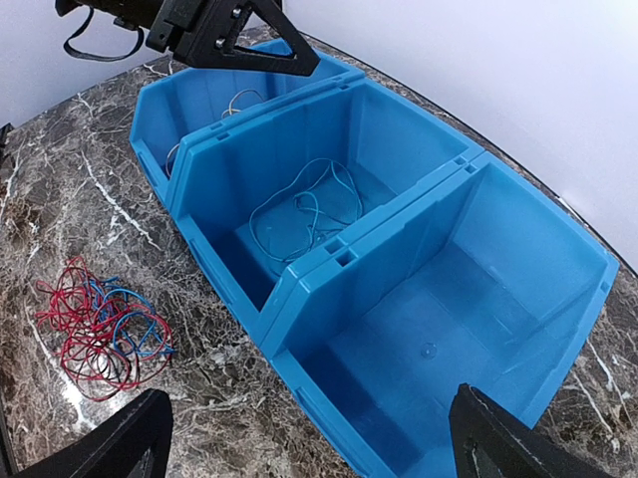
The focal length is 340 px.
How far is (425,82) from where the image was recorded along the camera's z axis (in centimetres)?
53.3

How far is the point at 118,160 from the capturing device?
1.408ft

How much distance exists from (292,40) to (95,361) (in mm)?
314

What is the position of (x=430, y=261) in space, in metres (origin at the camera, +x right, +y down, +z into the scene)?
(0.119, 0.021, 0.324)

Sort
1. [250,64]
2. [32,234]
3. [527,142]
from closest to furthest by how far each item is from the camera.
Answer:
[250,64] < [32,234] < [527,142]

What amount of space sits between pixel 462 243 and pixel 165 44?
31.3 cm

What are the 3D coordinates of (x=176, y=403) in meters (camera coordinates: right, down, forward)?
(-0.110, 0.136, 0.246)

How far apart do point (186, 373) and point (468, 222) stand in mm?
292

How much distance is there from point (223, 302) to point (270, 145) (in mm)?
146

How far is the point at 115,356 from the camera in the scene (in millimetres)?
267

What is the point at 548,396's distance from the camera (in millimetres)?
143

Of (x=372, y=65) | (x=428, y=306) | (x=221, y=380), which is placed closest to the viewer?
(x=221, y=380)

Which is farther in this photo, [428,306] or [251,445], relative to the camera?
[428,306]

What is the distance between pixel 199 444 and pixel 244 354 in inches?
3.41

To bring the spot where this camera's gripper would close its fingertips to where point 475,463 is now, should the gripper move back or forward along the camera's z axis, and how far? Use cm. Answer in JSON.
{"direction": "back", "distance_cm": 1.7}

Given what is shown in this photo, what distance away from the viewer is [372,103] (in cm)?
33.3

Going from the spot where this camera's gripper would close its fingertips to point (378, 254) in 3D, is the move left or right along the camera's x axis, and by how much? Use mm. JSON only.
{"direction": "right", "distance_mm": 43}

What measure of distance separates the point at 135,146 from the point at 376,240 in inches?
12.04

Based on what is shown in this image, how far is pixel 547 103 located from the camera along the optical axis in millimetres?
364

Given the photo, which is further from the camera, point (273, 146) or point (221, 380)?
point (273, 146)

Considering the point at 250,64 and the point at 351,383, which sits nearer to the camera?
the point at 250,64

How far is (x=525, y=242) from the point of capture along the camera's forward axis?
0.258m

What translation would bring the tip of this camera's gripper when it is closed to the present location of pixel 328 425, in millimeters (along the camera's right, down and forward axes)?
(11, 65, 100)

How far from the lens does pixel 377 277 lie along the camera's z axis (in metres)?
0.247

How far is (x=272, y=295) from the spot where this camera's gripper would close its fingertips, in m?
0.116

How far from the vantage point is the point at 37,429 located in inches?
8.45

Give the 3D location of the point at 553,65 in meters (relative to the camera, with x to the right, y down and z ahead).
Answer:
(0.319, -0.228, 0.327)
